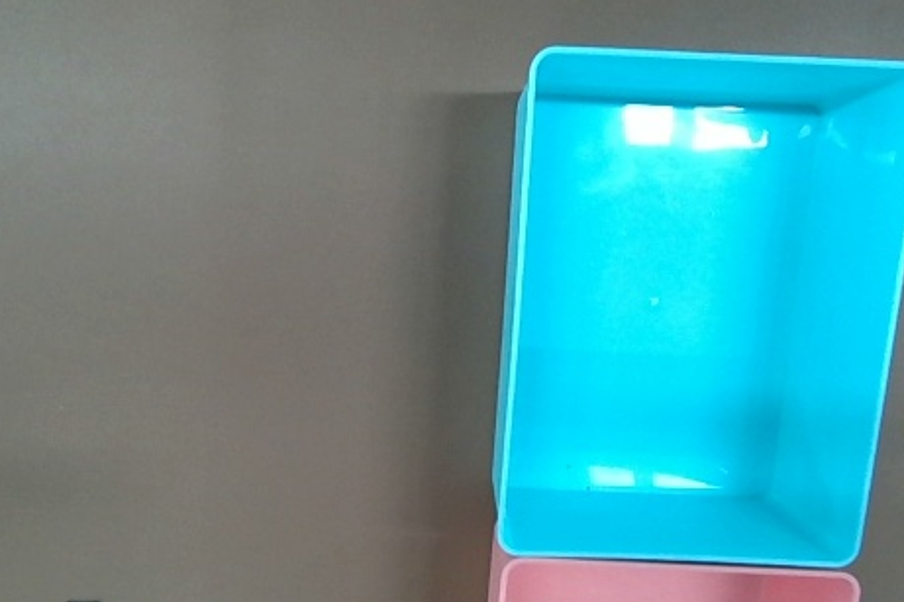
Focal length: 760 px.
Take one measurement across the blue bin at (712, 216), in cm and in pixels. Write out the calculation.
True span ≈ 32.3 cm
Opposite edges: (694, 559), (728, 56)
Span in pixels = sqrt((728 - 694)^2 + (559 - 56)^2) = 504 px
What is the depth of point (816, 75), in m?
0.464
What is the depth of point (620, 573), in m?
0.602
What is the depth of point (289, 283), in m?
0.568
